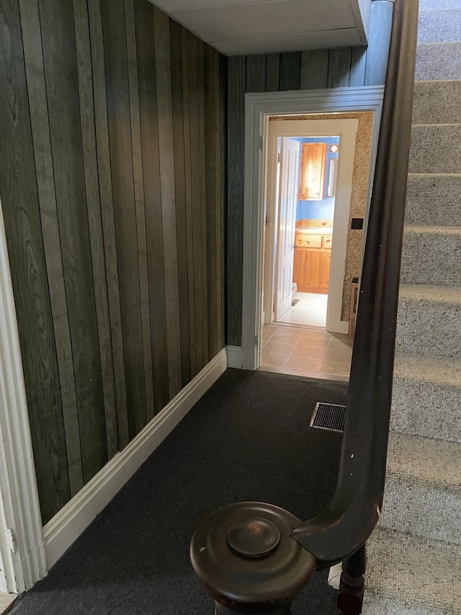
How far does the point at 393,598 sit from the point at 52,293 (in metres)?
1.46

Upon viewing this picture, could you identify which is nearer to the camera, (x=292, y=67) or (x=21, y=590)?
(x=21, y=590)

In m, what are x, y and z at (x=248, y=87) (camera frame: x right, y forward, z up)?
(0.13, 3.22, 1.57)

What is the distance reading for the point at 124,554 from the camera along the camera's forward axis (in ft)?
6.13

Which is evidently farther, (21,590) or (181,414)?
(181,414)

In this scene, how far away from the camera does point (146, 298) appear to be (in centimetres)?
242

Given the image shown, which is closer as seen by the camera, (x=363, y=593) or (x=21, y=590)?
(x=363, y=593)

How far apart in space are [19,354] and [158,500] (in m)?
1.08

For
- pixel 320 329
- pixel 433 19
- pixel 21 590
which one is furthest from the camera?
pixel 320 329

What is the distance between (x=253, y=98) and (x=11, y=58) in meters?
2.10

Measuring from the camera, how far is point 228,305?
12.1ft

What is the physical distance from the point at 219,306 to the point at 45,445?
1.99 metres

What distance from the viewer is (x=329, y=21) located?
2.47m

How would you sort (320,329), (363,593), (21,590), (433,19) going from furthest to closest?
(320,329) → (433,19) → (21,590) → (363,593)

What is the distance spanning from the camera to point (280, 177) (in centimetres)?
477

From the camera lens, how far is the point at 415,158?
7.43ft

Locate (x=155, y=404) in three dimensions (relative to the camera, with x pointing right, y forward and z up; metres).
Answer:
(-0.44, 2.63, -0.56)

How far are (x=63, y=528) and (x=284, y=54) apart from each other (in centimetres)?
309

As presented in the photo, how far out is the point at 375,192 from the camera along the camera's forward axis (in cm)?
129

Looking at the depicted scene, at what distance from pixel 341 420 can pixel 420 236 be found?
1536 millimetres

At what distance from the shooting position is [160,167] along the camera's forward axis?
2.46 metres

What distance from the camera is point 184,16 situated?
93.7 inches

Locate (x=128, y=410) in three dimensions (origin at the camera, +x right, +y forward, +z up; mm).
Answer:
(-531, 2344, -536)
